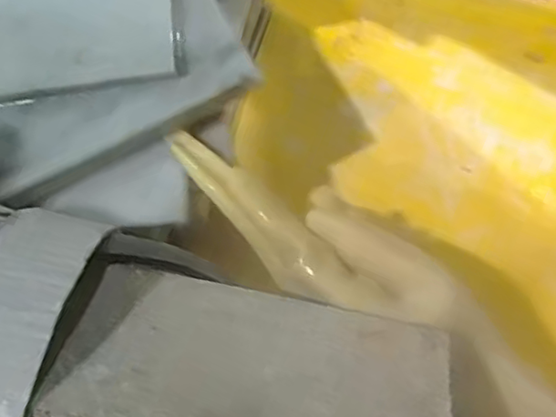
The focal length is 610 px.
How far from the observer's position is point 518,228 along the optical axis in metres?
0.417

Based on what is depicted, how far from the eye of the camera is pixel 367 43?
1.563ft

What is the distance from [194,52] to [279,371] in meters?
0.175

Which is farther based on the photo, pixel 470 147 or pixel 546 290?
pixel 470 147

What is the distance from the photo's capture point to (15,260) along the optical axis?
215 millimetres

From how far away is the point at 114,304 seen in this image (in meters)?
0.233

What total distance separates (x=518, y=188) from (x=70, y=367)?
336mm

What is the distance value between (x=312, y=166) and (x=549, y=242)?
17.5cm

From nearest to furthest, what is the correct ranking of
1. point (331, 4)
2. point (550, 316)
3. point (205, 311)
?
point (205, 311) → point (550, 316) → point (331, 4)

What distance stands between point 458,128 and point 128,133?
10.09 inches

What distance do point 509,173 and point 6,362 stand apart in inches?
14.02

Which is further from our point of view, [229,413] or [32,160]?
[32,160]

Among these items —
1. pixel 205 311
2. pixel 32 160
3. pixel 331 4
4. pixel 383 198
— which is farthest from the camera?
pixel 331 4

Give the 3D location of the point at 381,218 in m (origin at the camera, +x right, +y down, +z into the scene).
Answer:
(0.075, 0.007, 0.430)

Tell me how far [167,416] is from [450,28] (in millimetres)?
388

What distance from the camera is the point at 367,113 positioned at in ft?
1.508

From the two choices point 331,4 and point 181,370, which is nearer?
point 181,370

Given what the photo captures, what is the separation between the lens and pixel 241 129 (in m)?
0.458

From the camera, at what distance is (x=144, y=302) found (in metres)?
0.236

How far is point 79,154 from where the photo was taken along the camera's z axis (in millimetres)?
303

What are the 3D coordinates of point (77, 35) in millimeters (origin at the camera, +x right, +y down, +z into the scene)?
(-102, -89, 315)

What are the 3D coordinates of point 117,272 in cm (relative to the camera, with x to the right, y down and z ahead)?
(-6.5, 2.6, 25.1)

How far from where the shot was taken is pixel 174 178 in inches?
12.66
